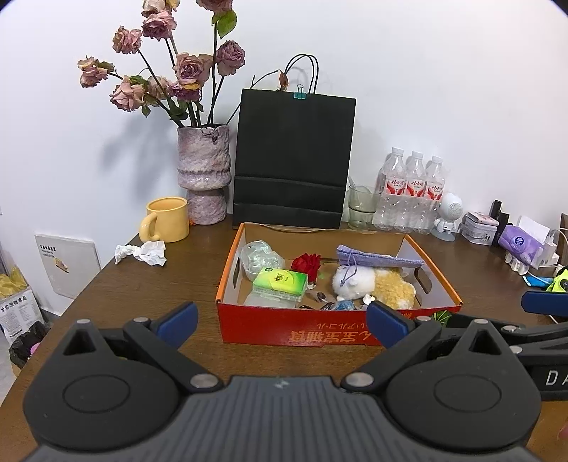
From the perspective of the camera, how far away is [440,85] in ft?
1.803

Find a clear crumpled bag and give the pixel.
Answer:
(261,254)

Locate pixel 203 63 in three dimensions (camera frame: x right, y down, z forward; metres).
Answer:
(-0.148, -0.327, 0.404)

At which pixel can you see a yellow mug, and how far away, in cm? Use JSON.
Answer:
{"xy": [167, 219], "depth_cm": 52.4}

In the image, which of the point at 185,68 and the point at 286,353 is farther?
the point at 185,68

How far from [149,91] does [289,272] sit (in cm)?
50.2

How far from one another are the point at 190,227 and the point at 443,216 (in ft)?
2.274

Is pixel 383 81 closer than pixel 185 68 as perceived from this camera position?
No

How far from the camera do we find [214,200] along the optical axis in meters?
0.625

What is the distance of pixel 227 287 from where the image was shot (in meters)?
0.332

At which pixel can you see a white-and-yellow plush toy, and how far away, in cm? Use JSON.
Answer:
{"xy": [373, 283], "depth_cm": 39.7}

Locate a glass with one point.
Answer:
(362, 206)

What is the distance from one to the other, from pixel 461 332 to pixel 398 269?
0.351 meters

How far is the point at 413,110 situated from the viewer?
0.593 metres

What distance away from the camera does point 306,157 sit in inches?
22.13

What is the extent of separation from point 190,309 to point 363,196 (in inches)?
23.62

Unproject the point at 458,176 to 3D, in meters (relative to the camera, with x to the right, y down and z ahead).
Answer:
(0.531, -0.188, 0.662)

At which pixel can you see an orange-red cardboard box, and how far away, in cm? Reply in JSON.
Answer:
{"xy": [305, 332], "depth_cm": 30.9}

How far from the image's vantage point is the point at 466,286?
0.462 metres

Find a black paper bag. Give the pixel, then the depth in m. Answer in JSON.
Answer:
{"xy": [295, 160], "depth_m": 0.567}

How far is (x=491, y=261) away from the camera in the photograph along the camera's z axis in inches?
22.55

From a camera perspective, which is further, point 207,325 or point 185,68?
point 185,68

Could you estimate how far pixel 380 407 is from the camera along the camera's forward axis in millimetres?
49
